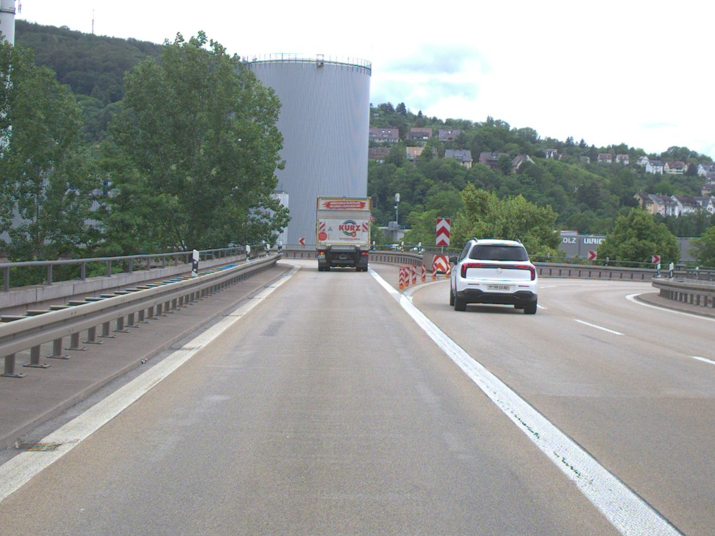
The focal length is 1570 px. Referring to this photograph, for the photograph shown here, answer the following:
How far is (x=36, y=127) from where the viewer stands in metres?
75.8

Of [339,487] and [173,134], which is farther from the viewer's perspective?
[173,134]

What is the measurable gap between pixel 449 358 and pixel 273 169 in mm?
58378

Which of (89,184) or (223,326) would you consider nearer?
(223,326)

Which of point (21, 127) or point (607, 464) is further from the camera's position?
point (21, 127)

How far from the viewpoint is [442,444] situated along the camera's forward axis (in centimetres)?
1219

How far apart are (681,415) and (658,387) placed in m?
3.01

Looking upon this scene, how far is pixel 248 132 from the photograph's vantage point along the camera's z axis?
7833 centimetres

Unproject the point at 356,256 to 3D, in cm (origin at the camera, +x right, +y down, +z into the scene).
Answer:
(-5, -55, 7317)

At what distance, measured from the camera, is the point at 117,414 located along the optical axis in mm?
13834

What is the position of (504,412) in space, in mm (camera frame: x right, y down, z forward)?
(1353, 1328, 14491)

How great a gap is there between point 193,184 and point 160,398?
64.4 m

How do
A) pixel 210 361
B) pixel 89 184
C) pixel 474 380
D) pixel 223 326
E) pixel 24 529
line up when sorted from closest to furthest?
pixel 24 529 < pixel 474 380 < pixel 210 361 < pixel 223 326 < pixel 89 184

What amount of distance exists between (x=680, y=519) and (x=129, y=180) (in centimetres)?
6988

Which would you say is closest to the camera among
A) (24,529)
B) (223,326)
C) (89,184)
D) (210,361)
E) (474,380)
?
(24,529)

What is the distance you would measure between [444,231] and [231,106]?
14.8 m

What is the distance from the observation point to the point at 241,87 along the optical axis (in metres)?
78.9

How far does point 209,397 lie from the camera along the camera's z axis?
1547 centimetres

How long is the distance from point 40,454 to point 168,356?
30.8ft

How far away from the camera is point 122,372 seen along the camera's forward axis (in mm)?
17360

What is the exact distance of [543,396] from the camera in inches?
633

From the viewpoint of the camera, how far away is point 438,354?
22052mm

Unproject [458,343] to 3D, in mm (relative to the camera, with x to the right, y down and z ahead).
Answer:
(1592, 1184, 24736)
